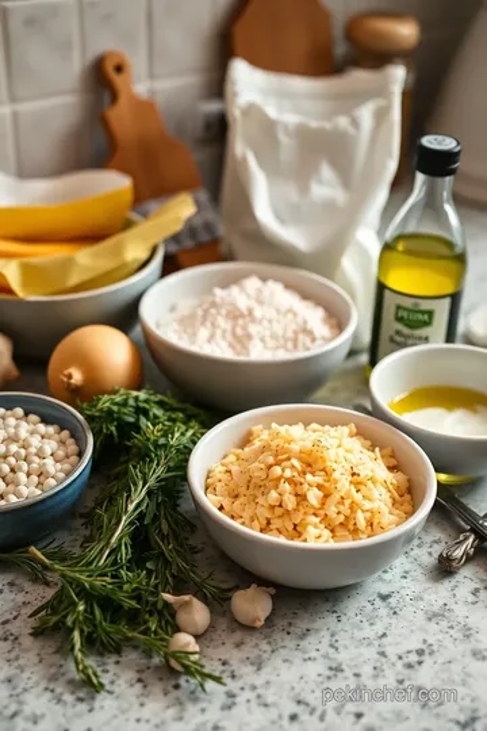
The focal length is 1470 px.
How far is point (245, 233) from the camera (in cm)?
122.5
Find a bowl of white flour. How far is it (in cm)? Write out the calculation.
Position in the image: (248, 332)
Edge pixels: (142, 329), (351, 335)
Size in pixels = √((351 − 142)² + (335 − 329)²) = 209 px
Actual size ≈ 15.7 cm
Depth = focal length × actual size ÷ size in pixels = 1470 × 15.7 ÷ 209 = 110.4 cm
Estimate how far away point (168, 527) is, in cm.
96.7
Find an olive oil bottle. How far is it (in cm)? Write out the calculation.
Position in the image: (421, 259)
Edge pixels: (405, 345), (445, 137)
Size in pixels = √((445 − 405)² + (345 − 137)²) = 212 px
Actual size ≈ 16.2 cm
Depth = focal length × actual size ÷ size in pixels = 1470 × 16.2 ÷ 212 = 112.3 cm
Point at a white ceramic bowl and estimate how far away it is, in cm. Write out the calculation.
Position in the image: (302, 554)
Edge pixels: (191, 492), (426, 516)
Size in pixels = √((426 − 191)² + (516 − 492)²) = 236 px
Actual size ≈ 14.8 cm
Depth = focal length × actual size ÷ size in pixels = 1470 × 14.8 ÷ 236 = 92.2 cm
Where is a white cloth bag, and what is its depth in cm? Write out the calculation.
Position in the image: (311, 172)
Edge pixels: (300, 77), (355, 345)
Size in pixels = √((355 − 300)² + (345 − 77)²) = 274 px
Actual size ≈ 22.4 cm
Depth = focal length × actual size ÷ size in pixels = 1470 × 22.4 ÷ 274 = 120.2 cm
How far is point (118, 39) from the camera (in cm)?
126.8
